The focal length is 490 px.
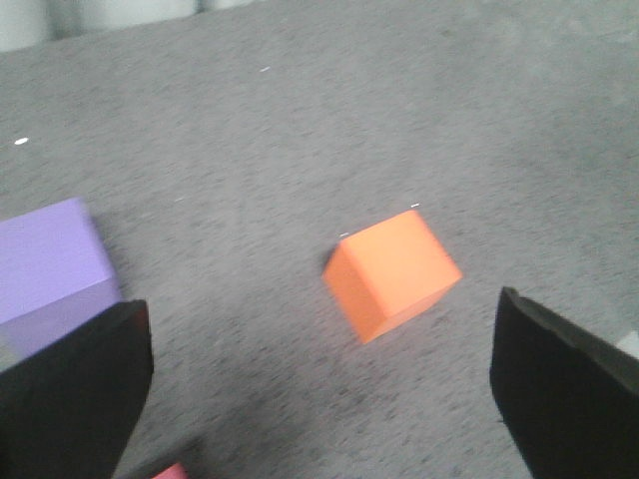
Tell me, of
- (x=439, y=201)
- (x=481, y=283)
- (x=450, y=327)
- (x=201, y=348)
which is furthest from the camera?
(x=439, y=201)

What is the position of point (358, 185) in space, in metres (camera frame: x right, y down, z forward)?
(0.034, -0.028, 0.430)

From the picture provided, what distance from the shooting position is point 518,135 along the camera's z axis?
0.51m

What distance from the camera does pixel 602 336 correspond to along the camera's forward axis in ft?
1.30

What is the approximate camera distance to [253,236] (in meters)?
0.38

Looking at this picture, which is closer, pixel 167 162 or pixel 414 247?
pixel 414 247

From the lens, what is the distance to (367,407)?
32.9cm

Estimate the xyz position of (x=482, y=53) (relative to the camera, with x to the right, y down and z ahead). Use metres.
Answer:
(0.187, -0.189, 0.568)

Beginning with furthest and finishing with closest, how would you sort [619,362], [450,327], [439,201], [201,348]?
[439,201] → [450,327] → [201,348] → [619,362]

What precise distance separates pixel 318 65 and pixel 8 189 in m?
0.30

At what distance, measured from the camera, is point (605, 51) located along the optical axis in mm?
621

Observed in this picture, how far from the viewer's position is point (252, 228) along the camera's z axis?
386mm

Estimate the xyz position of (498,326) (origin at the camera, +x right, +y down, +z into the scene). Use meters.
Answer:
(0.035, 0.021, 0.096)

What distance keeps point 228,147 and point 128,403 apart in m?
0.35

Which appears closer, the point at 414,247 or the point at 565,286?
the point at 414,247

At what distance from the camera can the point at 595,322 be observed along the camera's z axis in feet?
1.32

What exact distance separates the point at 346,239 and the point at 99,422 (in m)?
0.25

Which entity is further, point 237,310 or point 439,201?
point 439,201

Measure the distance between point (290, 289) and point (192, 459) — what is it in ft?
0.41

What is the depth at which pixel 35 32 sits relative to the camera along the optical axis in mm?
444

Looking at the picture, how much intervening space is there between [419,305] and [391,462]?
10.1cm

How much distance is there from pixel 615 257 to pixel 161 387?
39.4 cm

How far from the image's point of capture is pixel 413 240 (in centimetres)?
33.6
